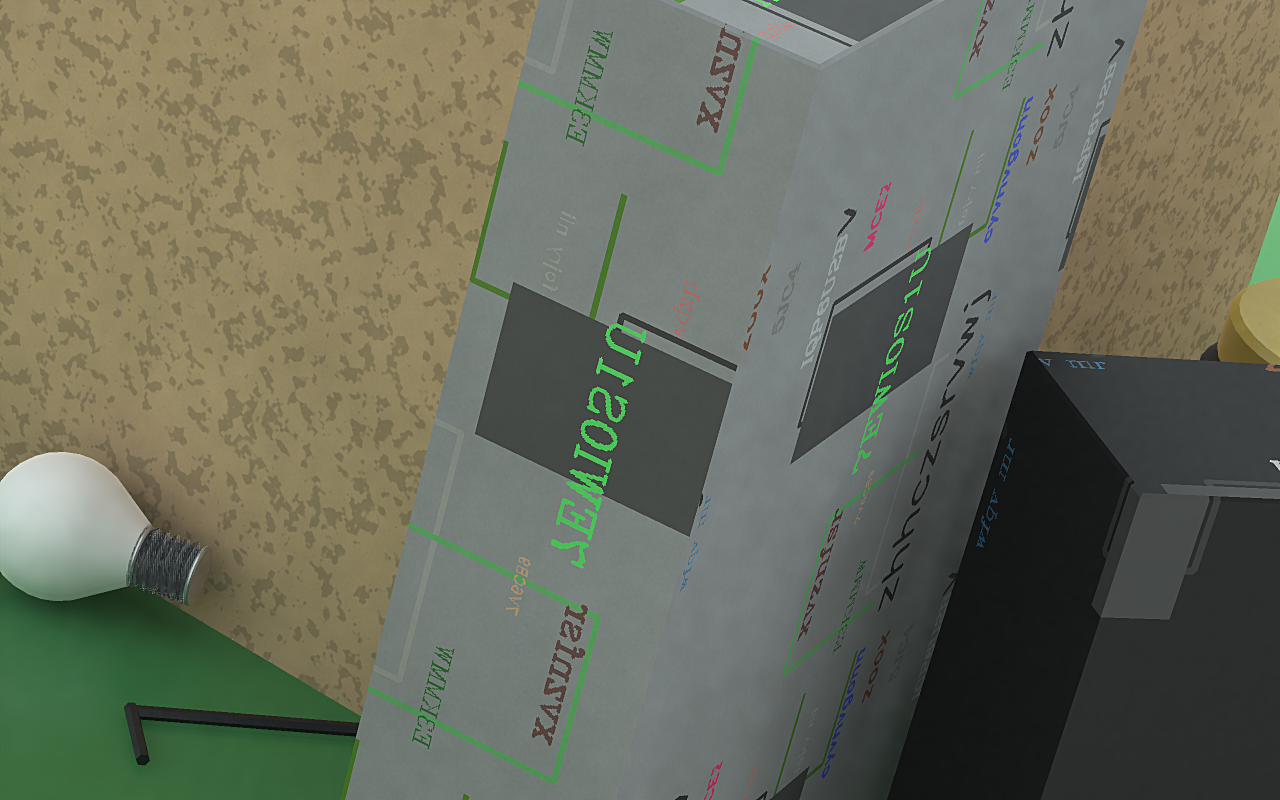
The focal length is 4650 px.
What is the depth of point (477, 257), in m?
0.93
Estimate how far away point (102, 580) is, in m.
1.20
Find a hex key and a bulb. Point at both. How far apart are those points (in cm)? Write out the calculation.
Hex key: pixel (224, 720), depth: about 117.5 cm
Bulb: pixel (88, 535), depth: about 118.9 cm
Offset across the image: about 5.9 cm
Depth offset = 118.9 - 117.5 = 1.4 cm
Distance = sqrt(offset across the image^2 + depth offset^2) = sqrt(5.9^2 + 1.4^2) = 6.1 cm
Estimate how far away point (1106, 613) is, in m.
1.02
